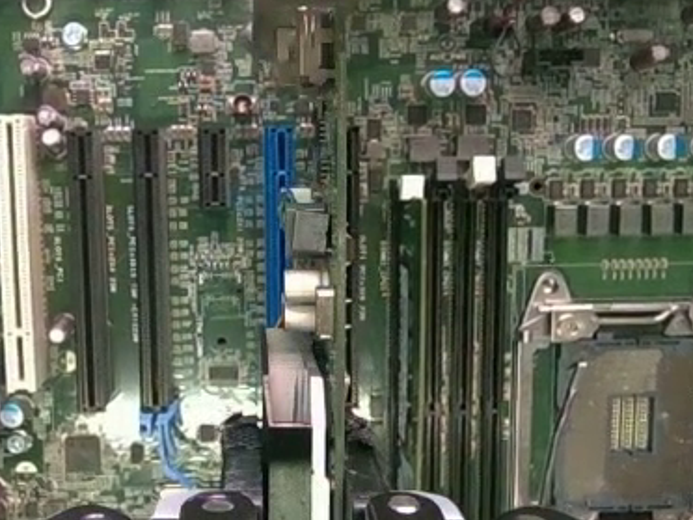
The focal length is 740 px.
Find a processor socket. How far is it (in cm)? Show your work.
Location: (628, 414)
Opposite edges: (629, 302), (629, 511)
Size in pixels = 511 - 302 = 209 px
Physical size: about 7.1 cm
Depth = focal length * physical size / size in pixels = 740 * 7.1 / 209 = 25.1 cm
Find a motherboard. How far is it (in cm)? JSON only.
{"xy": [218, 317], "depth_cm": 23.9}
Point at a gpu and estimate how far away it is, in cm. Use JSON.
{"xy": [295, 431], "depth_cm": 13.0}
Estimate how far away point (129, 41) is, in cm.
23.0
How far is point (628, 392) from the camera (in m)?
0.240
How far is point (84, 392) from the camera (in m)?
0.237
